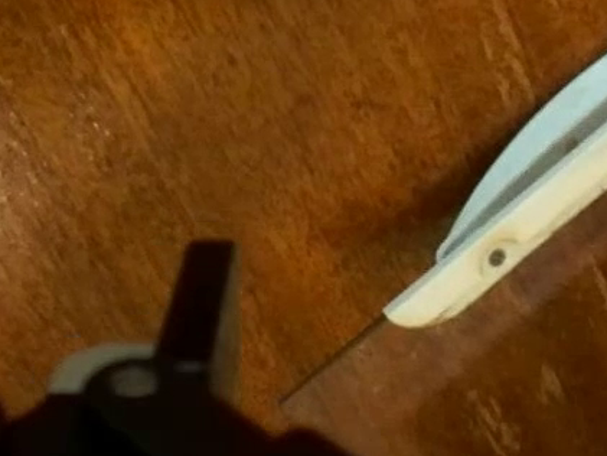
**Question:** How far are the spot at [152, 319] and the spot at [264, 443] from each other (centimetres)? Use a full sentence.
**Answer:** The spot at [152, 319] and the spot at [264, 443] sit about 24.9 cm from each other.

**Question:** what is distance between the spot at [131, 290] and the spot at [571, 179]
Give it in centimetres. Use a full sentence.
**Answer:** The Euclidean distance from the spot at [131, 290] to the spot at [571, 179] measures 14.1 cm.

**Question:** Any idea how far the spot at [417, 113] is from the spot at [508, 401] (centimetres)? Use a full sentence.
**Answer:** The spot at [508, 401] lies at a distance from the spot at [417, 113] of about 11.3 cm.

